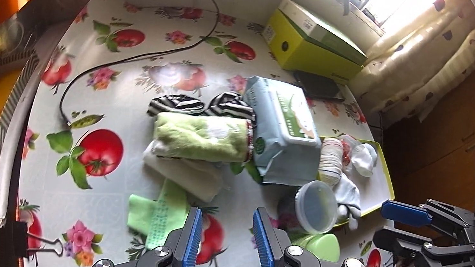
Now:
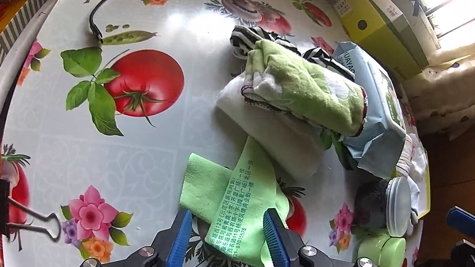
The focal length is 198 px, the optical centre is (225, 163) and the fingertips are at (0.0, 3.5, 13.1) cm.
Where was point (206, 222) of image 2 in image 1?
[144, 235]
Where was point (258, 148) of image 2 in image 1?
[172, 185]
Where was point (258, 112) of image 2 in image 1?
[167, 161]
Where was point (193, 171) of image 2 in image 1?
[133, 205]
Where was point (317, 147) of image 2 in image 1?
[216, 176]
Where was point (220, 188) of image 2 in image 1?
[150, 214]
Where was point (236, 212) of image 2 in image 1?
[159, 227]
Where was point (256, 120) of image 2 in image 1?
[168, 167]
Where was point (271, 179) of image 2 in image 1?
[181, 204]
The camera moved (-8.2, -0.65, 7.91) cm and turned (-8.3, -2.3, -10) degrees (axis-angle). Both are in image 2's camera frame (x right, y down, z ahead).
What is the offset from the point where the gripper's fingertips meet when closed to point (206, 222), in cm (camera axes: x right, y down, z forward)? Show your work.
In image 1: (144, 235)
Lens distortion: too large to triangulate
Depth by eye ~ 14.5 cm
Right of the camera ~ -1.5 cm
Down from the camera ~ 4.5 cm
From the fingertips = (right, down, depth) - fingertips = (-1.5, 4.5, 14.5) - (0.0, 3.5, 13.1) = (-1.5, 1.0, 1.4) cm
Between the fingers? maybe
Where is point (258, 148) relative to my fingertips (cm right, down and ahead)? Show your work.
In image 1: (172, 185)
Lens distortion: small
With the camera's turn undone = (172, 185) rotated by (8.3, 2.3, 10) degrees = (180, 148)
Parallax in x = 180 - 258 = -78 px
Pixels from centre = 180 - 225 = -45 px
Depth = (focal length * move right - pixels from centre * move ahead) / parallax = (198 * (-8.2) - (-45) * 7.91) / (-78) = (-1623.6 - (-355.95)) / (-78) = -1267.65 / (-78) = 16.3 cm
Right of the camera = (x - centre x) * depth / focal length = (258 - 225) * 16.3 / 198 = 2.7 cm
Down from the camera = (y - centre y) * depth / focal length = (148 - 163) * 16.3 / 198 = -1.2 cm
From the fingertips = (right, down, depth) - fingertips = (2.7, -1.2, 16.3) - (0.0, 3.5, 13.1) = (2.7, -4.7, 3.2) cm
Between the fingers? no
